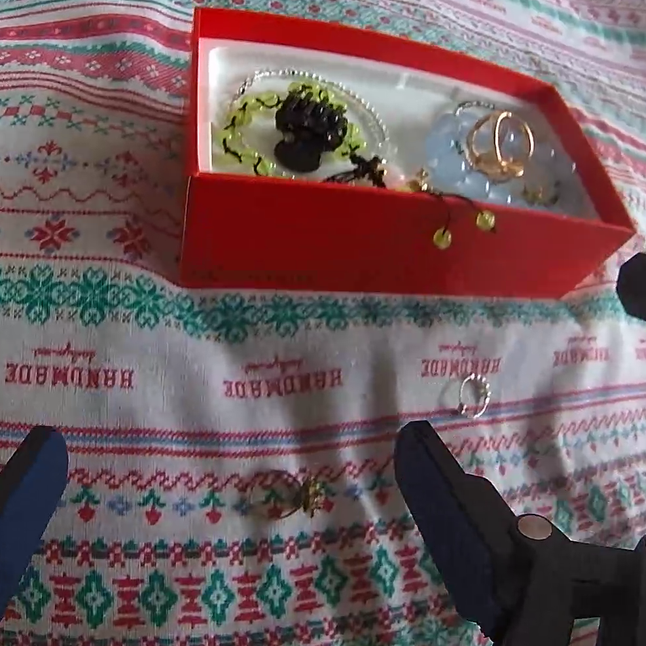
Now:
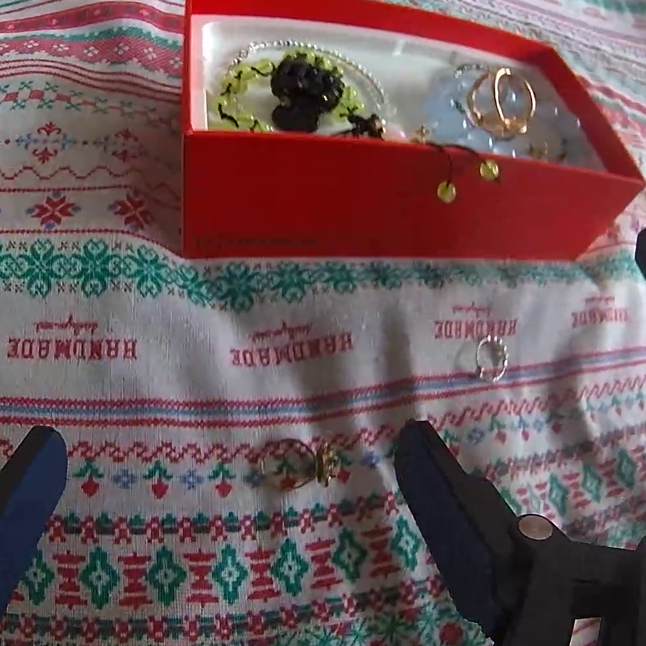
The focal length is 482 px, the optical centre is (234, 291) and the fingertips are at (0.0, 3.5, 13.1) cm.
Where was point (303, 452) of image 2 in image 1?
[290, 483]
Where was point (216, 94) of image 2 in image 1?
[221, 126]
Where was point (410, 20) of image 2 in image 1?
[415, 54]
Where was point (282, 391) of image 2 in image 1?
[272, 424]
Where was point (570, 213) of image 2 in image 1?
[559, 256]
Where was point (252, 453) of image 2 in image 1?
[242, 483]
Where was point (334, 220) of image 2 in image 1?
[331, 260]
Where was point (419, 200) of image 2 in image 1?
[415, 243]
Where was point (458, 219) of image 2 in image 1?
[450, 259]
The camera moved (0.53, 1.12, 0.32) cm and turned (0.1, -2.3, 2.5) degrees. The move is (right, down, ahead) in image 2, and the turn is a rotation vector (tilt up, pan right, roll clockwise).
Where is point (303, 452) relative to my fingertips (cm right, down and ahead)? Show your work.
Match in image 1: (290, 483)
Lens distortion: too large to triangulate
Estimated depth ≈ 13.8 cm
Right of the camera ≈ 2.1 cm
Down from the camera ≈ 4.9 cm
From the fingertips = (right, down, depth) - fingertips = (2.1, 4.9, 13.8) - (0.0, 3.5, 13.1) = (2.1, 1.4, 0.7) cm
Between the fingers? maybe
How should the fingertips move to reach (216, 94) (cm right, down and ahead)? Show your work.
Match in image 1: (221, 126)
Lens distortion: too large to triangulate
Estimated depth ≈ 15.0 cm
Right of the camera ≈ -0.6 cm
Down from the camera ≈ -6.5 cm
From the fingertips = (right, down, depth) - fingertips = (-0.6, -6.5, 15.0) - (0.0, 3.5, 13.1) = (-0.6, -10.0, 1.9) cm
Between the fingers? no
